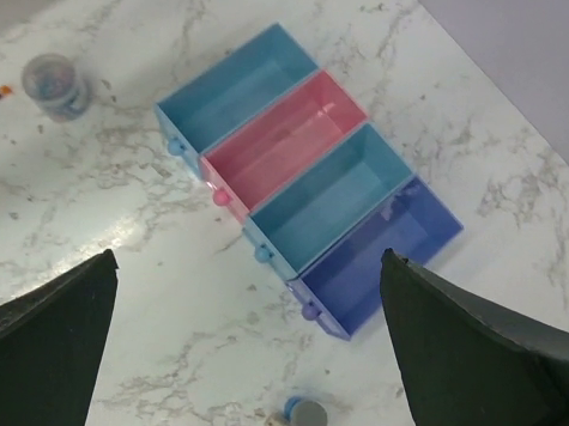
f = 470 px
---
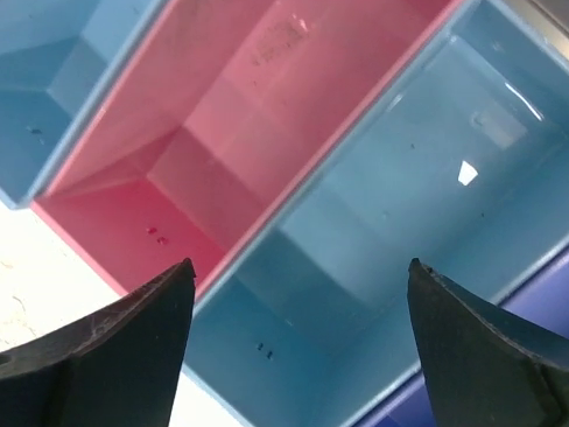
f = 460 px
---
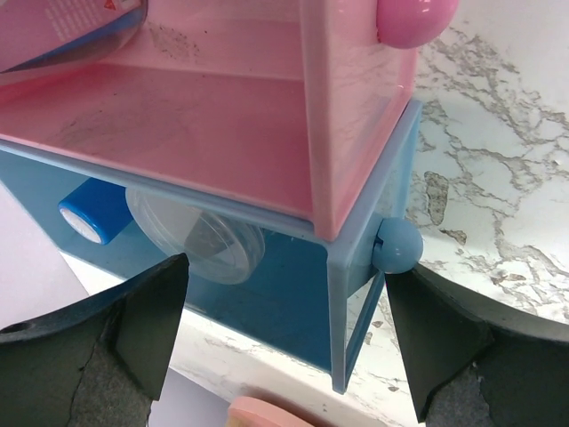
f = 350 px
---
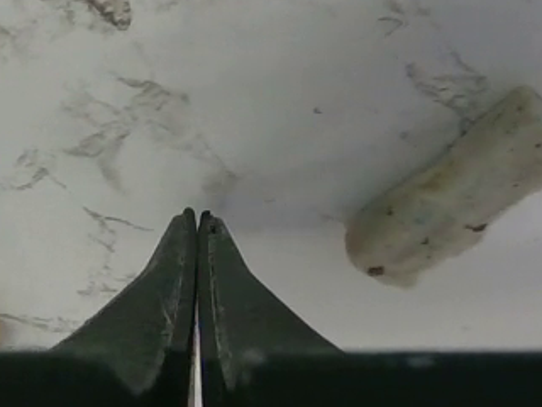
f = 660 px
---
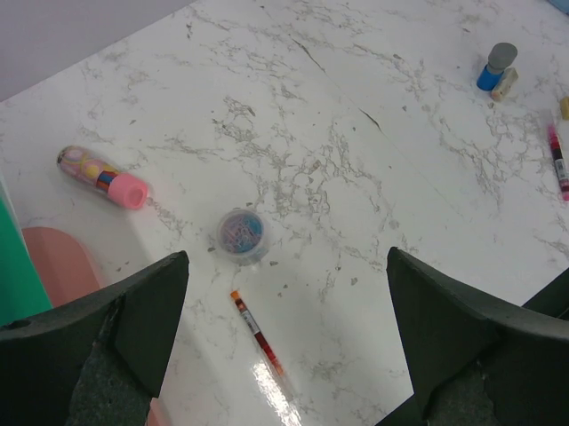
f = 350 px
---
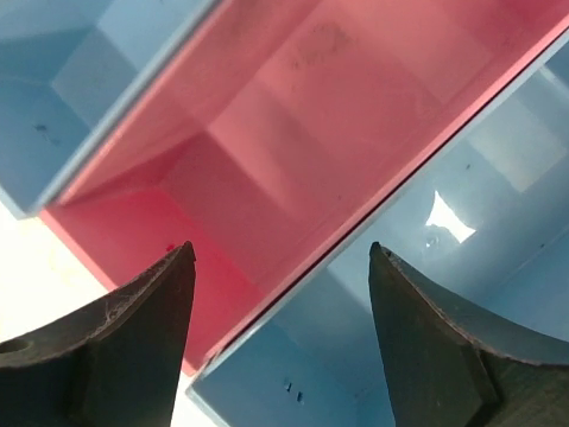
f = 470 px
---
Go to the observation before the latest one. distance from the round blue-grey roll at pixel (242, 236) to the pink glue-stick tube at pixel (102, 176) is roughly 21.4 cm
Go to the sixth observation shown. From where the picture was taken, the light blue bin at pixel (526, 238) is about 19.4 cm away.
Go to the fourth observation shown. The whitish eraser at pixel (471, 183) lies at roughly 14.5 cm from the camera.
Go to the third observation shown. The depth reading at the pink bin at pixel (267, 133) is 10.4 cm.
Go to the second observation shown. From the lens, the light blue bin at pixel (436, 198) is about 21.2 cm away.
